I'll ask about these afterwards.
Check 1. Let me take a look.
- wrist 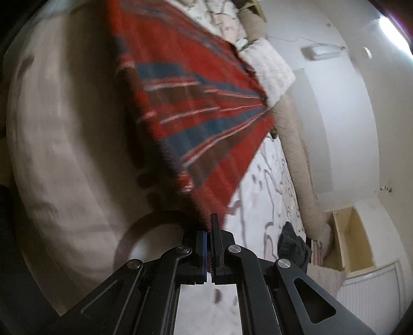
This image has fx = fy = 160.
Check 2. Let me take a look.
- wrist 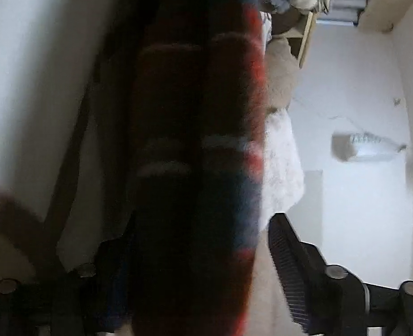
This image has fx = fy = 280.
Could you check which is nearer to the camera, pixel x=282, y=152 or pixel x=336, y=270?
Pixel x=336, y=270.

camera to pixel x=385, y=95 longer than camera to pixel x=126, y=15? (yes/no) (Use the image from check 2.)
Yes.

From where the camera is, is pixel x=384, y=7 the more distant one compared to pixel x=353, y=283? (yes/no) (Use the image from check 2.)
Yes.

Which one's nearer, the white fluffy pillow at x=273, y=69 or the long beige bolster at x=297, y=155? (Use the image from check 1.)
The white fluffy pillow.

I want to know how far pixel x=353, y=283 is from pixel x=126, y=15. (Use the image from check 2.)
0.149 m.

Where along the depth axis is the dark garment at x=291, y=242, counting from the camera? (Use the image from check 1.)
0.466 m.

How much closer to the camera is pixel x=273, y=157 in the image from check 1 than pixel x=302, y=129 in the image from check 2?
0.755 m.

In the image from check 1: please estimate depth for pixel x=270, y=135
0.680 m.

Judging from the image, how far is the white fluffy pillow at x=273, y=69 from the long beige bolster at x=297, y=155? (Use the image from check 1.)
0.615 m.

